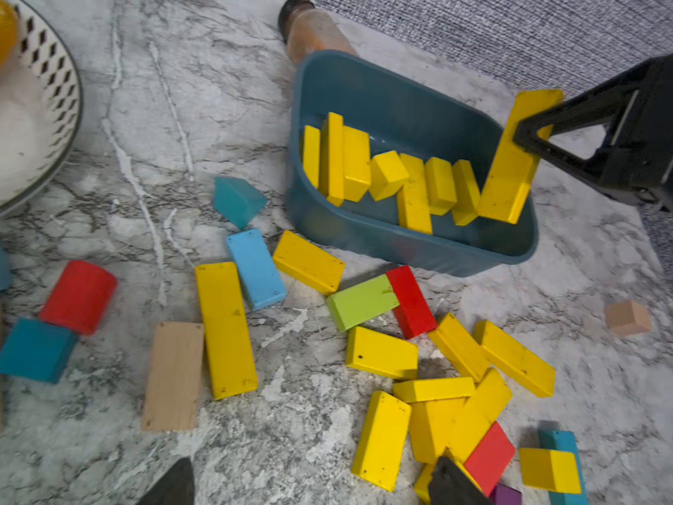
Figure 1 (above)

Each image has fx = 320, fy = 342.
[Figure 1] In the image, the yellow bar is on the left.
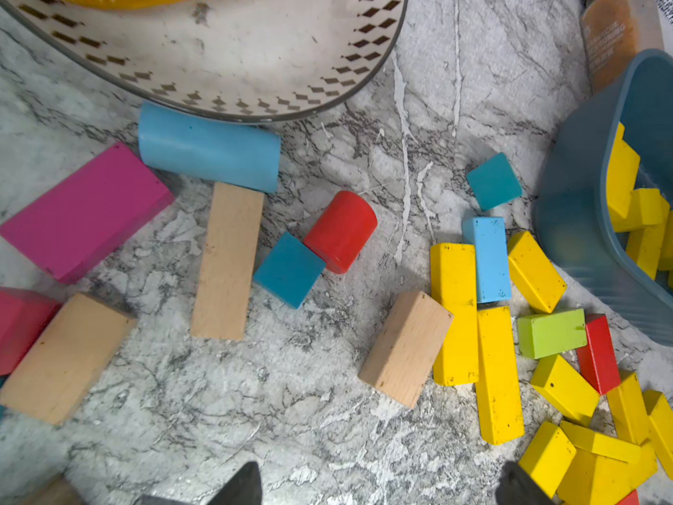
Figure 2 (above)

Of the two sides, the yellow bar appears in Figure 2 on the right.
